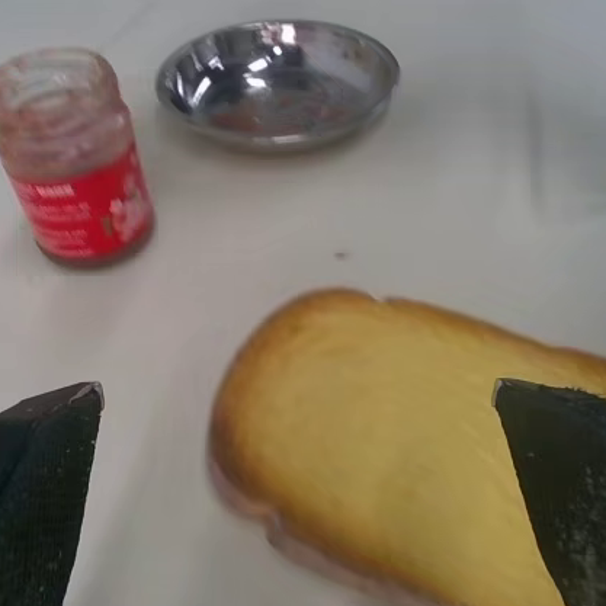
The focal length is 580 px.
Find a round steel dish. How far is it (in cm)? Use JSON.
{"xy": [259, 85], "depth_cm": 36.1}
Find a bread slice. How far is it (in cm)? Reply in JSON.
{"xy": [356, 425], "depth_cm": 18.1}
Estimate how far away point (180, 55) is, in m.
0.345
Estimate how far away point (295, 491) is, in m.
0.168
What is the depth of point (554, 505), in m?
0.083
